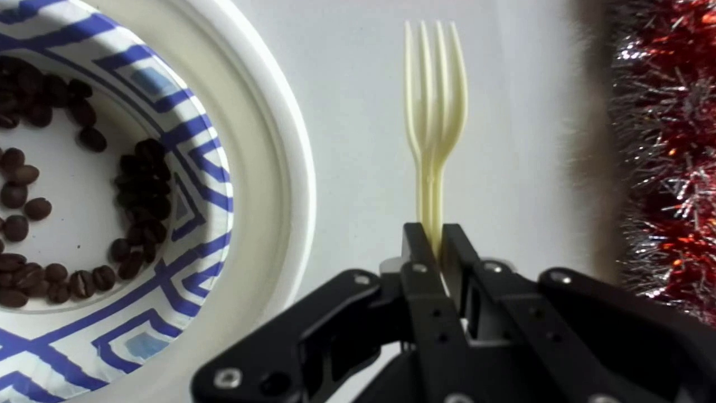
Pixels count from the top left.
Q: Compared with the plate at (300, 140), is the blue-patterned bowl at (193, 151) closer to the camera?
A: yes
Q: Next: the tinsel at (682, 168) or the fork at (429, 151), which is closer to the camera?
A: fork
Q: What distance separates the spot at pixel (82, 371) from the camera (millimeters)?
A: 155
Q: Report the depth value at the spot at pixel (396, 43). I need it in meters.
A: 0.206
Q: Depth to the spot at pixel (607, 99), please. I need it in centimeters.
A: 25.6
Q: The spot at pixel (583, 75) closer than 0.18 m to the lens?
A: no
